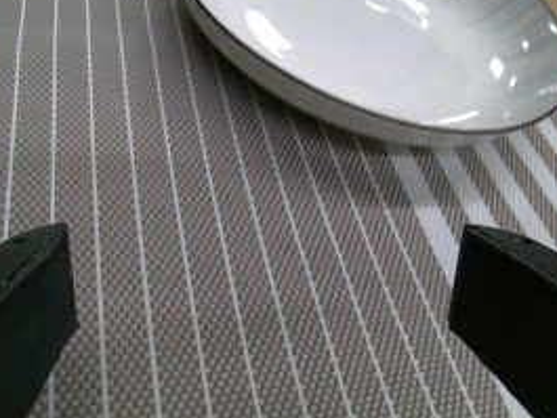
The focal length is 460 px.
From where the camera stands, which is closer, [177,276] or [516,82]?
[177,276]

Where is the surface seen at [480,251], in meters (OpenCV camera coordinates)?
(0.037, 0.008, 0.091)

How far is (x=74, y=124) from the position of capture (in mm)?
147

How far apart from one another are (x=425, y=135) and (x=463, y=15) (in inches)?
5.45

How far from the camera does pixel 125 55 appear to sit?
0.17 metres

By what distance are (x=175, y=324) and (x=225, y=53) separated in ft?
0.33

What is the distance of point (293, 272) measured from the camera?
142 mm

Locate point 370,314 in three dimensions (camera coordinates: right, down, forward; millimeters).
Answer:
(27, 32, 142)

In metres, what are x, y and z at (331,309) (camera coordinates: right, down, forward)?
(0.015, 0.030, 0.138)

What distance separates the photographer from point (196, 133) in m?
0.16

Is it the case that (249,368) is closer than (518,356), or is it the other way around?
(518,356)

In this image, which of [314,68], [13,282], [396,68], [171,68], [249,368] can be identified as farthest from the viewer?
[396,68]

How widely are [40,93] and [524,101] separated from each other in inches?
7.76

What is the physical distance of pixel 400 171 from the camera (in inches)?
7.19

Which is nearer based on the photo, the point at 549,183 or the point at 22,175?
the point at 22,175

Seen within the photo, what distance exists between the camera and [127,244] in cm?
12.9

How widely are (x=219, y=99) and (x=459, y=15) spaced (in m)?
0.17

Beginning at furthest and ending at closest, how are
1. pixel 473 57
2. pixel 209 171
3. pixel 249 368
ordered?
pixel 473 57
pixel 209 171
pixel 249 368

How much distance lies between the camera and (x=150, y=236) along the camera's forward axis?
13.3 centimetres

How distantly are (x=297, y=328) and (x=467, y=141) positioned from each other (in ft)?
0.32

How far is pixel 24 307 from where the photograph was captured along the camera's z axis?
0.220ft

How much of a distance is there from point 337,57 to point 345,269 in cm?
11.1

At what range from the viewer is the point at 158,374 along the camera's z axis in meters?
0.11
